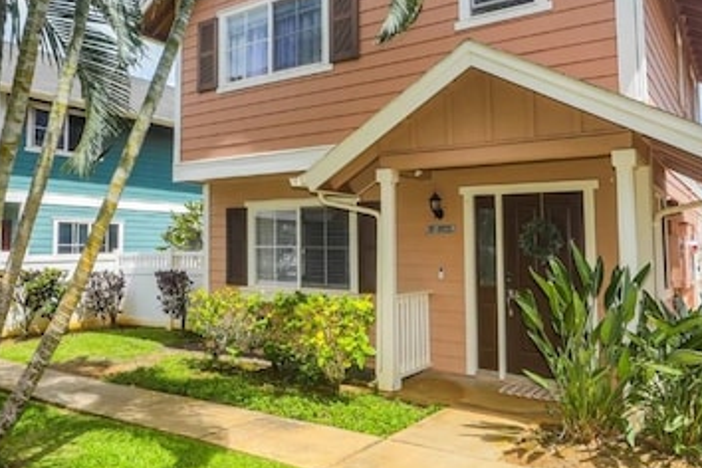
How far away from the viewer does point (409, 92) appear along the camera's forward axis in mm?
6417

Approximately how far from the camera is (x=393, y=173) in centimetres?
716

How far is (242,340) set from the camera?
8.03 m

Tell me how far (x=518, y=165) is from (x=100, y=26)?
506 centimetres

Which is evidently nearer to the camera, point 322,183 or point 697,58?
point 322,183

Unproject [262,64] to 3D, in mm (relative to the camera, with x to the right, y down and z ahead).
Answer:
(-1459, -2805, 9606)

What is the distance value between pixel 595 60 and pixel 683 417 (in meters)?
3.74

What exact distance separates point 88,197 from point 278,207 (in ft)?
32.1

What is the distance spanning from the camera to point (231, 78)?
998 cm

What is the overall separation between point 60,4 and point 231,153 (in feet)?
14.7

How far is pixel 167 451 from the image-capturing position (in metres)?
5.25

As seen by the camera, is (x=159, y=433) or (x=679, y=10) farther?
(x=679, y=10)

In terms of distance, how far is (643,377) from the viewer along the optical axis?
205 inches

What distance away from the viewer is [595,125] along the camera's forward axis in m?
5.73

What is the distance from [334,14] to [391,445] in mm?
6049

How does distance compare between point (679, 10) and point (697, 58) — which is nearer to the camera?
point (679, 10)

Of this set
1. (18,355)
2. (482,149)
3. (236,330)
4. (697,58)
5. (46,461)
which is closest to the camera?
(46,461)

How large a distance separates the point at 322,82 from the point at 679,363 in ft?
19.4

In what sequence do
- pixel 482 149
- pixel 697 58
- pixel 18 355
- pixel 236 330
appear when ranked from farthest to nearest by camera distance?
pixel 697 58 → pixel 18 355 → pixel 236 330 → pixel 482 149

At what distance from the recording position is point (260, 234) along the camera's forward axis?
10277mm

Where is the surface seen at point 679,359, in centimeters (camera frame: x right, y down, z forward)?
(266, 100, 499)

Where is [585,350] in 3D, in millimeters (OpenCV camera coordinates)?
(2049, 996, 5354)

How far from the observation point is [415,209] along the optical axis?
8331 mm
